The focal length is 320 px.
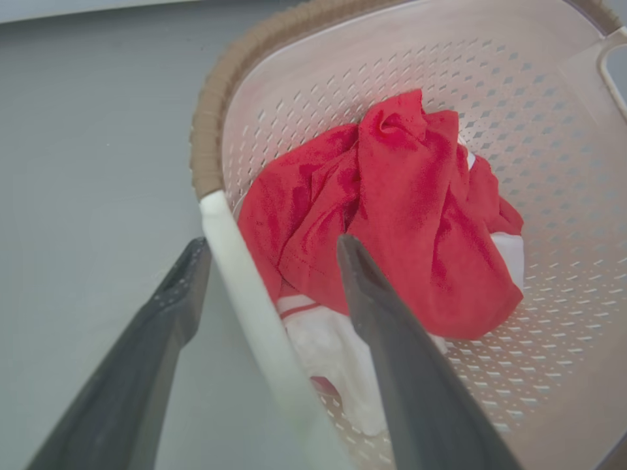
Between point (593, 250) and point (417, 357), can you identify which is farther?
point (593, 250)

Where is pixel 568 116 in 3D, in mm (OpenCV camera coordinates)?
(209, -97, 271)

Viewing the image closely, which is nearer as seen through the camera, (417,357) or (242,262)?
(417,357)

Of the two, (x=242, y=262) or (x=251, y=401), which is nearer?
(x=242, y=262)

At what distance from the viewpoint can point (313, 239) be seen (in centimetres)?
22.7

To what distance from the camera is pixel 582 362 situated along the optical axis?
0.713 feet

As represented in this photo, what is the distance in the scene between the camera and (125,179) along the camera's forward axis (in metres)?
0.262

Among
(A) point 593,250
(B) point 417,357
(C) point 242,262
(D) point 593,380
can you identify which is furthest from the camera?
(A) point 593,250

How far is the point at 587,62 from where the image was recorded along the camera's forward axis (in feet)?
0.803

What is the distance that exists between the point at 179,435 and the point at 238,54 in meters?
0.271

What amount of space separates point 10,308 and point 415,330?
300 millimetres

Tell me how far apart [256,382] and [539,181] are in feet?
1.009

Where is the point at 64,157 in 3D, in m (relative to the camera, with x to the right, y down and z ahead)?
(-0.213, -0.066, 0.250)

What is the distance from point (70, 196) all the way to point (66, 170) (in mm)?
23

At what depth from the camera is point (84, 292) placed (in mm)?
240

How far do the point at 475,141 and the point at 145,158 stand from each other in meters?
0.313

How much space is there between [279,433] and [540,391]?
18.5cm

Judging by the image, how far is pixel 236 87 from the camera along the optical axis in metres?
0.147

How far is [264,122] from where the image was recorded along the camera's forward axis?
0.659ft

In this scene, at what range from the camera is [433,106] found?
0.302m

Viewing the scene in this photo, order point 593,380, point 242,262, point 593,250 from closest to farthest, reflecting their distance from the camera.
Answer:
point 242,262
point 593,380
point 593,250

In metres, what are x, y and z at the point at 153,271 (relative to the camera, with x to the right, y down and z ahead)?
(-0.134, 0.030, 0.257)

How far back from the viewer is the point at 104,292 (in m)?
0.245
